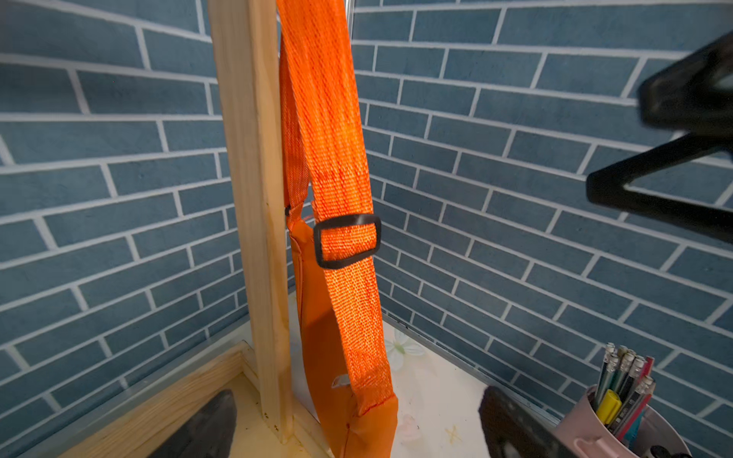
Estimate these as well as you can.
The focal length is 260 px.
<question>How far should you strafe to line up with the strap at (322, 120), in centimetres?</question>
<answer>1.4 cm left or so.</answer>
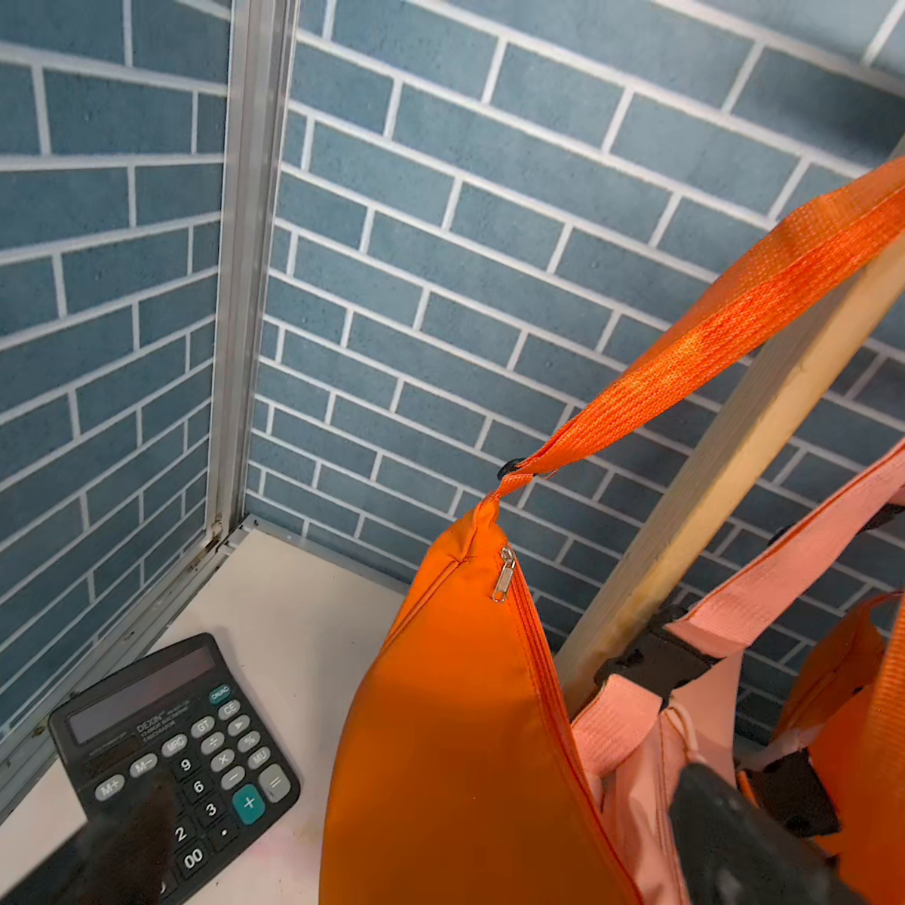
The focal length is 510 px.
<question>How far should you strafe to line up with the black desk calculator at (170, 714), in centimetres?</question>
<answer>18.8 cm left or so.</answer>
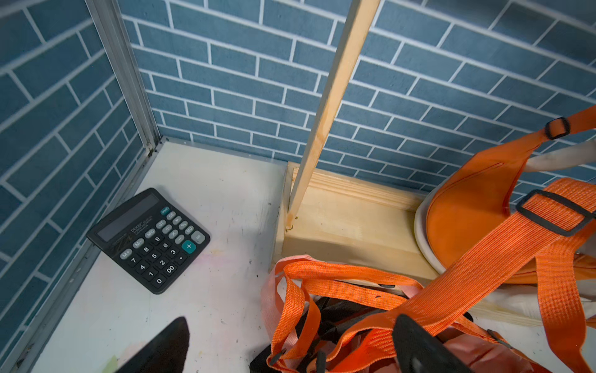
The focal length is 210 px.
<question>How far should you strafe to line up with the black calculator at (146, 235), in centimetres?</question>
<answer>24.0 cm left or so.</answer>
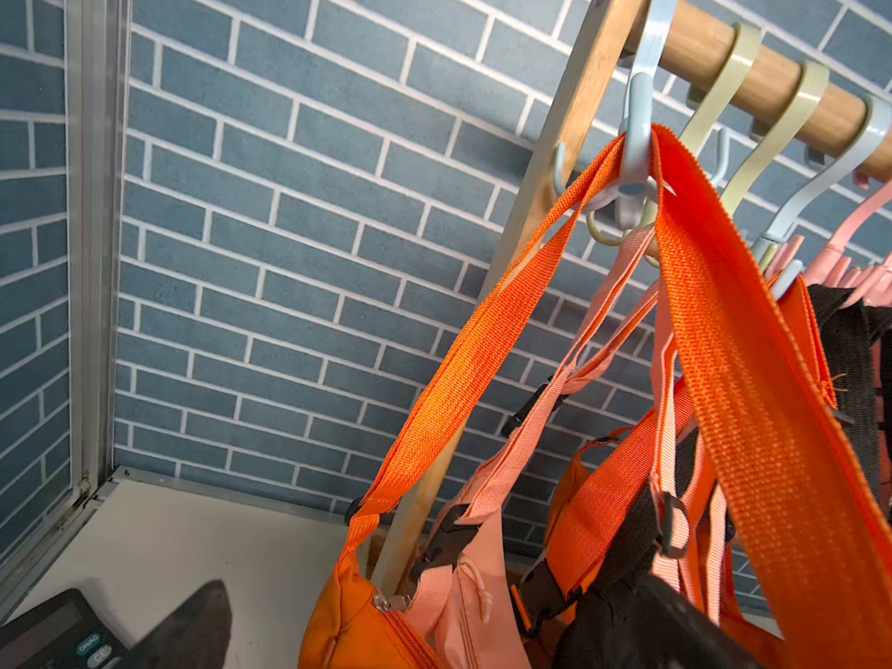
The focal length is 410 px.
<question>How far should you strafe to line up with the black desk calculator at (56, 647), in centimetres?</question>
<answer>31.0 cm left or so.</answer>
